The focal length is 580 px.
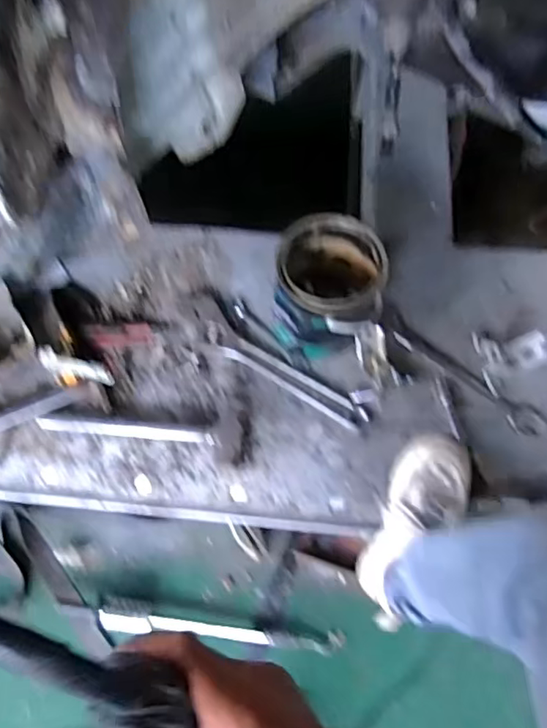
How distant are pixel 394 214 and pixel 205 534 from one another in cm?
81.6

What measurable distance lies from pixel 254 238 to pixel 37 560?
894mm

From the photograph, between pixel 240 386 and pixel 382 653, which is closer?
pixel 240 386

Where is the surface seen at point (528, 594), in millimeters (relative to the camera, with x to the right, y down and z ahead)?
(213, 199, 502)

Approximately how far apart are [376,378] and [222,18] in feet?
1.727

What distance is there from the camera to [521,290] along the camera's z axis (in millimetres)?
1037

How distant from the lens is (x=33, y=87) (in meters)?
0.438

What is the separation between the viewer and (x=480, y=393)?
3.125 ft

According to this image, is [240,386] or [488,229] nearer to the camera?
[240,386]

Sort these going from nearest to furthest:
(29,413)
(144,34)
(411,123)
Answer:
(144,34) < (29,413) < (411,123)

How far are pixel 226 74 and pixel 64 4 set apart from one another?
0.938 ft

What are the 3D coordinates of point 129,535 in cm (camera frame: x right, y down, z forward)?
(-35.2, 42.2, 134.8)

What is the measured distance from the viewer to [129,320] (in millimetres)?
991

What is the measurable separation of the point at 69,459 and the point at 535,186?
4.944 feet

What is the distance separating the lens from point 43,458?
87.2cm

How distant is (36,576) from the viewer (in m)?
1.281

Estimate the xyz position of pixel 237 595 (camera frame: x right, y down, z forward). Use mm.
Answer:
(-88, 540, 1295)

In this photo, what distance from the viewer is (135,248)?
3.424ft

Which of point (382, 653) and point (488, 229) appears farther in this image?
point (488, 229)

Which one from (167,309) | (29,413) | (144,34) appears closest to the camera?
(144,34)

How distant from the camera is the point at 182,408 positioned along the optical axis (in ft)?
3.011

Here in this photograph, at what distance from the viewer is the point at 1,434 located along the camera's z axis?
87.6cm

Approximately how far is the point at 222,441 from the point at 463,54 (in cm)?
58.2
